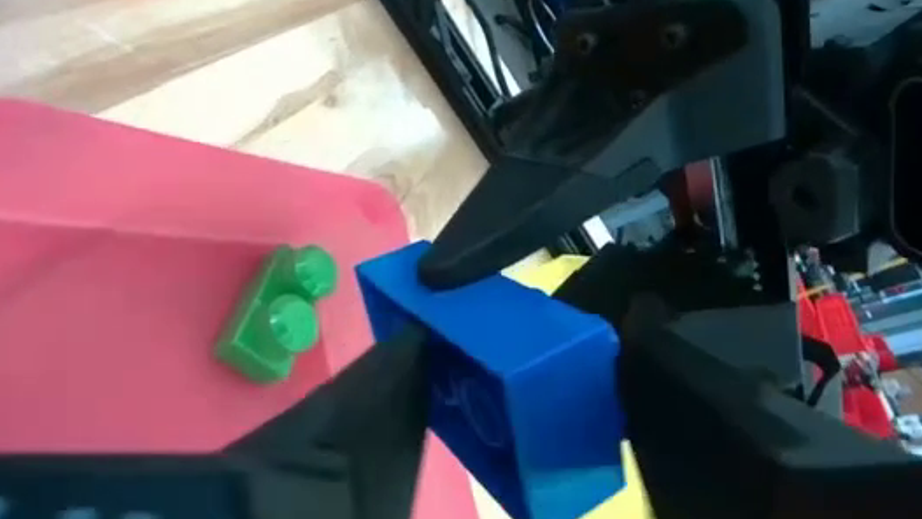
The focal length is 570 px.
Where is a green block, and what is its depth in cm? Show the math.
Pixel: (270, 334)
Edge pixels: (246, 376), (320, 247)
Size in pixels = √((320 − 246)² + (376 − 247)²) = 149 px
Real size ≈ 6.9 cm
Distance from the camera = focal length × real size / size in pixels = 570 × 6.9 / 149 = 26.4 cm
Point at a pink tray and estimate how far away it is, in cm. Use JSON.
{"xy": [99, 228], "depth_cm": 23.7}
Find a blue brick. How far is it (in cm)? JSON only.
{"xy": [526, 418], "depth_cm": 8.6}
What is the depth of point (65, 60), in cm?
25.5
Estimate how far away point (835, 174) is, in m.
0.127
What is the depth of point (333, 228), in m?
0.311
